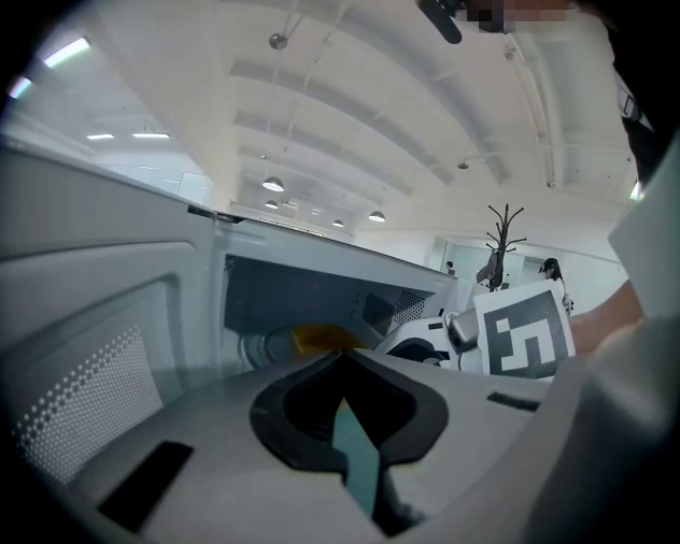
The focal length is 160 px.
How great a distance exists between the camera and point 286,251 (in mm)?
140

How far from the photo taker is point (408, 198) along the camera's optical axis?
486.0 centimetres

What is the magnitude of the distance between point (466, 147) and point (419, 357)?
13.528 feet

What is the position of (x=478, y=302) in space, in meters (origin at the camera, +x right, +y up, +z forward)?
(0.111, -0.025, 0.107)

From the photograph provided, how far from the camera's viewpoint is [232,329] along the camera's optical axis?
259mm

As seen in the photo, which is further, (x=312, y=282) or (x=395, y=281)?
(x=312, y=282)

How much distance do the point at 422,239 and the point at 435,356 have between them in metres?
5.359

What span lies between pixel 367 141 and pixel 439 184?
239.8cm

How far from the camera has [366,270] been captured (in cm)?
17.4

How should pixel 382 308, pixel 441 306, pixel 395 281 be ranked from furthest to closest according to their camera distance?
pixel 382 308 → pixel 441 306 → pixel 395 281

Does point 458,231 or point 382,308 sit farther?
point 458,231

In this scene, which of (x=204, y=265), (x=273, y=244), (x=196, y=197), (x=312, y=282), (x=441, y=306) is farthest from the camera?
(x=196, y=197)

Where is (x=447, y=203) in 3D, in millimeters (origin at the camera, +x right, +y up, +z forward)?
(3018, 1921, 3889)

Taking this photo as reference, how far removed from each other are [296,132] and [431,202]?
13.566 feet

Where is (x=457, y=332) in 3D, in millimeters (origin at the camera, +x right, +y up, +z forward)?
(94, -49, 109)

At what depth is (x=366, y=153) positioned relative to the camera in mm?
3494

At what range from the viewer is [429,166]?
3.297 m

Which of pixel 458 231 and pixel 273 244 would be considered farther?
pixel 458 231

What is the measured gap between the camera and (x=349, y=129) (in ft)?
9.238

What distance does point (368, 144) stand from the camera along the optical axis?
3177 mm

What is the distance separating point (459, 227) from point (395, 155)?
2.497 metres

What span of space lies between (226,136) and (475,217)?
6.365 metres

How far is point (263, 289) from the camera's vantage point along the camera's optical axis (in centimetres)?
37.6
